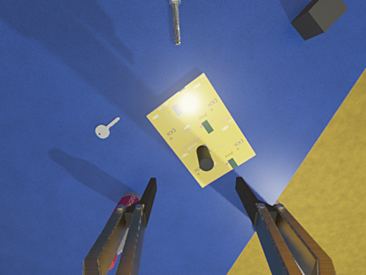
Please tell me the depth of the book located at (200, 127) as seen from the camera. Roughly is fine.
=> About 30 cm
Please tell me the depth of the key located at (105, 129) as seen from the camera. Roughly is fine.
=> About 31 cm
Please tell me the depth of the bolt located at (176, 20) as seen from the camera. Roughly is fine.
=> About 25 cm
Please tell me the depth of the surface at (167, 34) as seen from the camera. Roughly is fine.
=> About 27 cm
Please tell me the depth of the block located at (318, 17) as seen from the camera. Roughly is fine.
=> About 23 cm
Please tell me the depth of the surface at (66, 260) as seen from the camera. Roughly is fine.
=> About 41 cm
